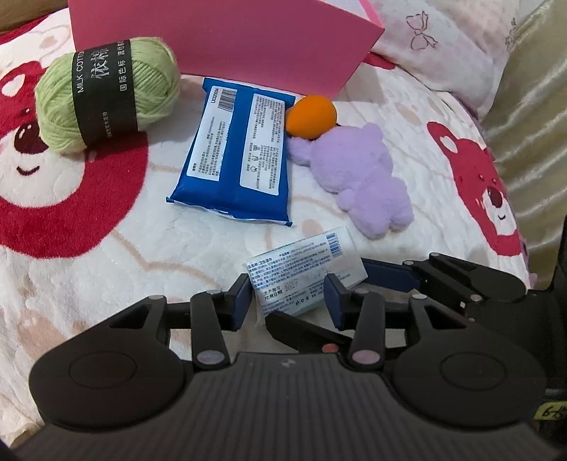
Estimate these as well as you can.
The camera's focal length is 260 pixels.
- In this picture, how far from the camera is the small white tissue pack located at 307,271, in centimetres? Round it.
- around 16 cm
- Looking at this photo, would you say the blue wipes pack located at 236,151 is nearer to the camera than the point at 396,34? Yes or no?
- yes
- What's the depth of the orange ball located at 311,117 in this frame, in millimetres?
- around 207 mm
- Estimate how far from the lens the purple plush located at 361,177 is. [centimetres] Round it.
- around 19 cm
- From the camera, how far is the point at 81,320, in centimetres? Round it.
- around 11 cm
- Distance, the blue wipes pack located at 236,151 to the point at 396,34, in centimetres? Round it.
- around 35 cm
